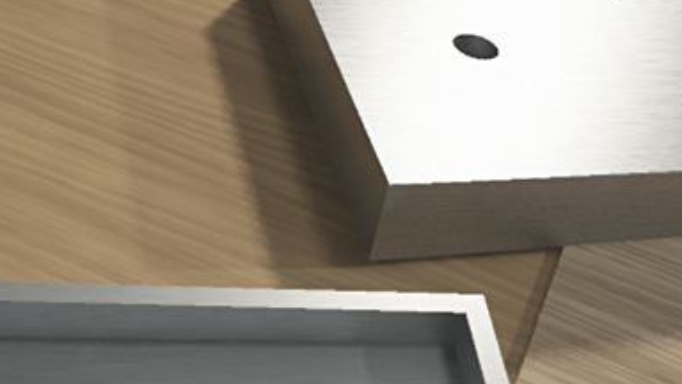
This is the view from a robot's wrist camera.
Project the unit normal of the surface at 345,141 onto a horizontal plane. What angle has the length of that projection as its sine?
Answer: 90 degrees
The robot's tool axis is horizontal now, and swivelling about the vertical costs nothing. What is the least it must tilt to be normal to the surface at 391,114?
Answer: 90 degrees
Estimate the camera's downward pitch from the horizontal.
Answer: 40 degrees
